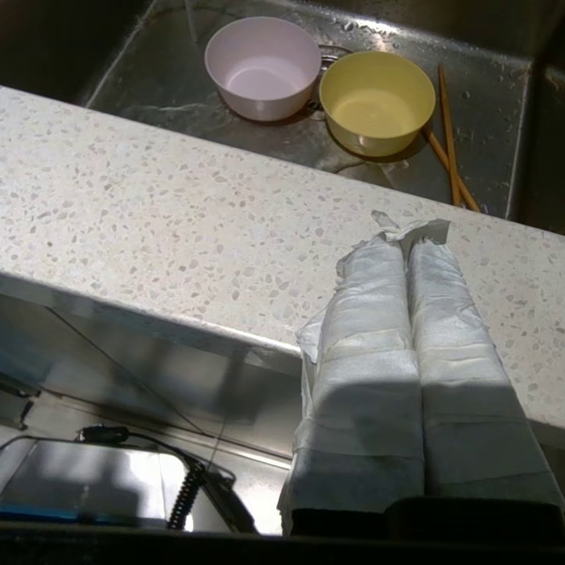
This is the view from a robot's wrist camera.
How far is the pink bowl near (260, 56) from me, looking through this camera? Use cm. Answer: 58 centimetres
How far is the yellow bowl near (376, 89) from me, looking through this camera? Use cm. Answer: 57 centimetres
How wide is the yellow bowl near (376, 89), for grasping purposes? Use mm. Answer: 117 millimetres
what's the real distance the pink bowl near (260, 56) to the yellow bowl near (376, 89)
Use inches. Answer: 5 inches
